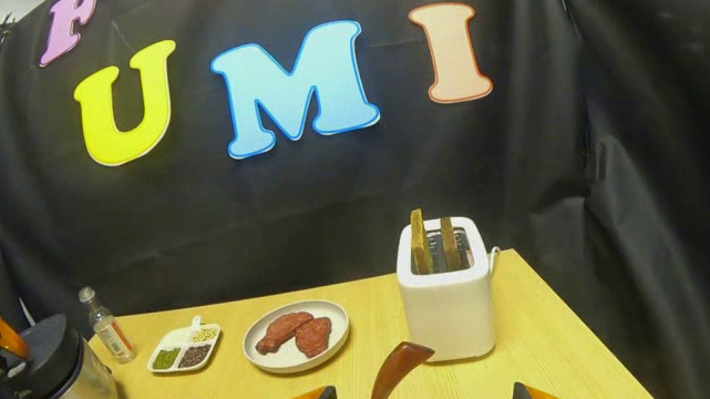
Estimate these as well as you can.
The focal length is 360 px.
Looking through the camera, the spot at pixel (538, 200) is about 0.755 metres away.
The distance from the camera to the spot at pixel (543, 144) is 0.734 metres.
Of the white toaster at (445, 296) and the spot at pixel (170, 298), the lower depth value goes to the white toaster at (445, 296).
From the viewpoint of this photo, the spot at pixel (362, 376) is 0.416 metres away.
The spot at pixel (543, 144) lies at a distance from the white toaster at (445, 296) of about 0.561 metres.
